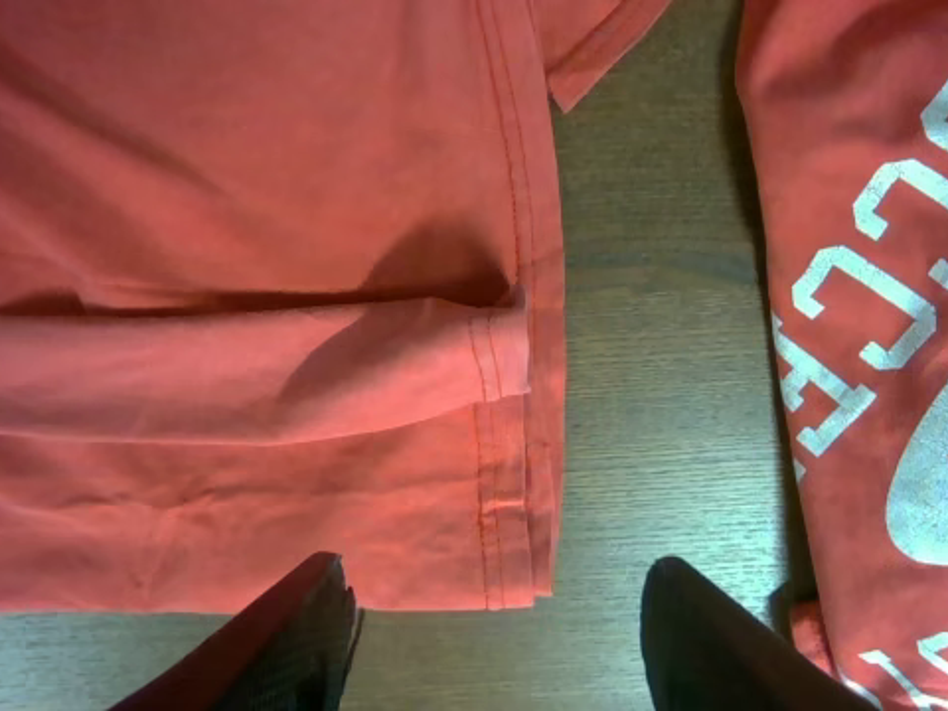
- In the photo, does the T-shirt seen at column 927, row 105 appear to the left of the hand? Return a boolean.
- false
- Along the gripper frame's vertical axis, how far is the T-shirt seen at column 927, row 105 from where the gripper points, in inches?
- up by 2.3 inches
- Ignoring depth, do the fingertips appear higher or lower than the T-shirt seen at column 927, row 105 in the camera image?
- lower
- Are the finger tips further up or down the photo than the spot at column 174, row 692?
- up
